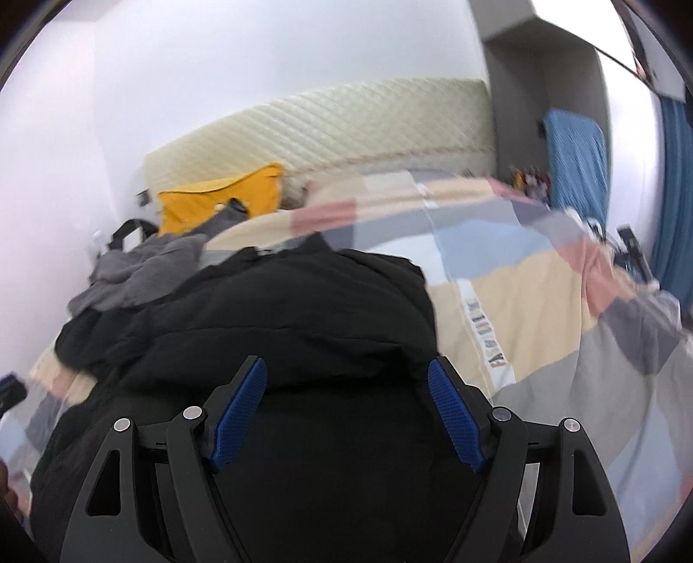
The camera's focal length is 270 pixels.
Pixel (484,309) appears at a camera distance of 35 centimeters.
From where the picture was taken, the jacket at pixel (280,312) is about 24 centimeters away.
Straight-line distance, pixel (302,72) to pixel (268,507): 136 centimeters.
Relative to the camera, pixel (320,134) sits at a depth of 98 centimeters.
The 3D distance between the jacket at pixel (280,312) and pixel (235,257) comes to 31 centimeters.
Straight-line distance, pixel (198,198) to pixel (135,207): 73 centimeters.
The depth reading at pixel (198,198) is 100 centimeters.
